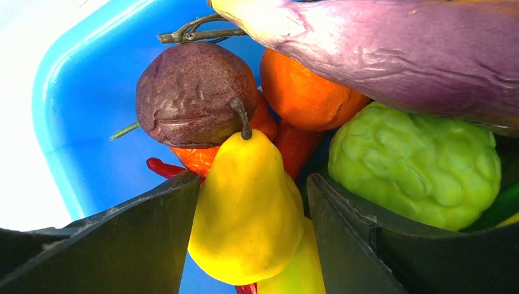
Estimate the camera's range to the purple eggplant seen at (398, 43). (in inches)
3.2in
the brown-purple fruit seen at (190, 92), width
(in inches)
2.2in
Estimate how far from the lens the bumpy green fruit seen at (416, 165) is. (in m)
0.102m
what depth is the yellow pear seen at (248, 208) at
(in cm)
11.7cm
